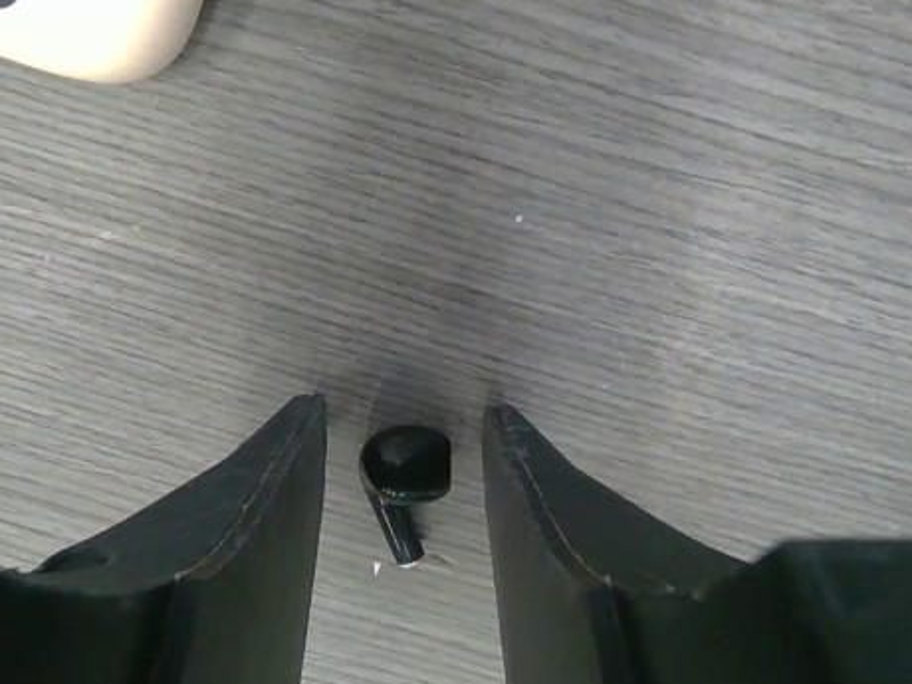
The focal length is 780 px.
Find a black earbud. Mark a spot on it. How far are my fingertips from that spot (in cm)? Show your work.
Where the fingertips would meet: pixel (400, 426), depth ≈ 14.9 cm
Black earbud: pixel (405, 460), depth ≈ 14.8 cm
Ahead = object depth - fingertip depth = 14.8 - 14.9 = -0.1 cm
Right of the fingertips ≈ 0.1 cm
Down from the fingertips ≈ 0.7 cm
Distance = √(ahead² + right² + down²) = √((-0.1)² + 0.1² + 0.7²) = 0.7 cm
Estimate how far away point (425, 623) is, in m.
0.166
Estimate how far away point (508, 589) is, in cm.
11.4
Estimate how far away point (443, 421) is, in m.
0.151
